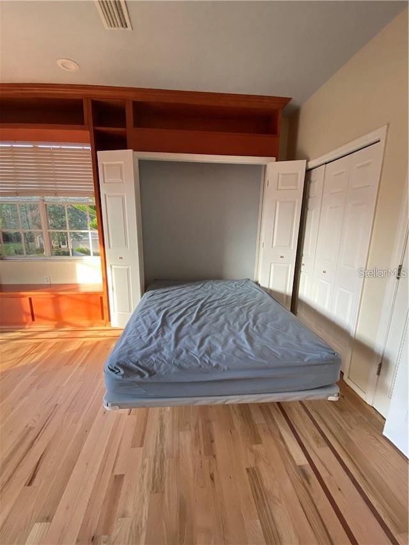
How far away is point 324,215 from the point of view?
7.74 ft

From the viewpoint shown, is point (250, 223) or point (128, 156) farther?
point (250, 223)

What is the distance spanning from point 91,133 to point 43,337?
2.40 meters

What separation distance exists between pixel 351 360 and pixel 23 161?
4.32 metres

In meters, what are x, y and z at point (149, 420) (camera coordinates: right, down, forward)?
(-0.39, 1.04, 1.57)

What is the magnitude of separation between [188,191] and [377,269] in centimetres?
229

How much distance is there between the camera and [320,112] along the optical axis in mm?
2328

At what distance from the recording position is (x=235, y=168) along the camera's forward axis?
3035mm

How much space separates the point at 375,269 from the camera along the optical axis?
172cm

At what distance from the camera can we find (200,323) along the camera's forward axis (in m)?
1.81

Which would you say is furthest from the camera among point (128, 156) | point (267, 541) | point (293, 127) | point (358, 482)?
point (293, 127)

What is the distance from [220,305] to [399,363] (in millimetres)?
1397

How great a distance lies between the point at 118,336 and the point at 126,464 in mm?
1610

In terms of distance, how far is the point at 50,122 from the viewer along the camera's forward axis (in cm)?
265

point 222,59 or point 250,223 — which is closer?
point 222,59

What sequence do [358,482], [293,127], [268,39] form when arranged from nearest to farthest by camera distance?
[358,482], [268,39], [293,127]

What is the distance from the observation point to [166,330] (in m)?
1.69

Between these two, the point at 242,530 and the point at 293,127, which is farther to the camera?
the point at 293,127

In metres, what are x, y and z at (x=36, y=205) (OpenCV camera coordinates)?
(-2.36, -0.94, 3.14)

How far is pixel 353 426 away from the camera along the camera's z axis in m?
1.55

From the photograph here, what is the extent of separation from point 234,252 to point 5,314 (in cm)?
305

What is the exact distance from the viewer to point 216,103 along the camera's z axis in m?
2.50

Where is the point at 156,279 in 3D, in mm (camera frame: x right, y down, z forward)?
(-678, 100, 3193)
